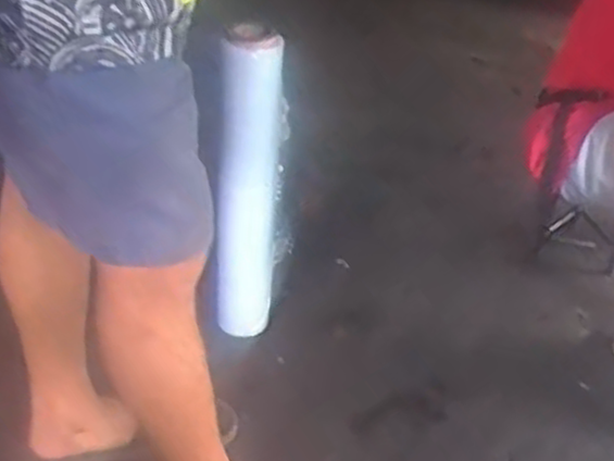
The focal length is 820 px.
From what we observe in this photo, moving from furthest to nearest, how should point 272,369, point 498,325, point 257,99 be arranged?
1. point 498,325
2. point 272,369
3. point 257,99

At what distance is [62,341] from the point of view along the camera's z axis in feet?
3.32

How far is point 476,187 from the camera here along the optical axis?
1848 millimetres

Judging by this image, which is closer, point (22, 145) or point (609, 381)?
point (22, 145)

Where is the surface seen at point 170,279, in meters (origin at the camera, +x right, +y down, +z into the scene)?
(-0.127, 0.046, 0.765)

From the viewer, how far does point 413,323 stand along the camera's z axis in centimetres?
144.1

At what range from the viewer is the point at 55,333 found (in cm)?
100.5

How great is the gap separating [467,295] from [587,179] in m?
0.31

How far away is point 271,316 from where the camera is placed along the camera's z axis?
1.43 m

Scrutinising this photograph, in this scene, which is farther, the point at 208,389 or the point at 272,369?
the point at 272,369

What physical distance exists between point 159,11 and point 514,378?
2.997 feet

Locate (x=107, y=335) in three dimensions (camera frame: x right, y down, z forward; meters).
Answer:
(-0.198, 0.104, 0.817)

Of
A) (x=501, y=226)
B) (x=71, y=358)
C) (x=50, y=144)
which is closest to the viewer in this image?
(x=50, y=144)

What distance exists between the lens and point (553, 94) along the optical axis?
4.813 feet

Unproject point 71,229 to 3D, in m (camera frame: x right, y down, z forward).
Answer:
(-0.240, 0.000, 0.841)

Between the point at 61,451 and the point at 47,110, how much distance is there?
584 millimetres

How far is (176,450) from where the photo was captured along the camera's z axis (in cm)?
90.1

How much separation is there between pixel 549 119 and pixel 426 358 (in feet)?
1.49

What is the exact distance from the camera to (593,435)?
4.044 ft

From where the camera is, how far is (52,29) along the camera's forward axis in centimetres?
62.9

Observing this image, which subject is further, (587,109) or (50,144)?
(587,109)

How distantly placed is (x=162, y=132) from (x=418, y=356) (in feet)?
2.41

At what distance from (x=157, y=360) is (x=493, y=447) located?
0.60 metres
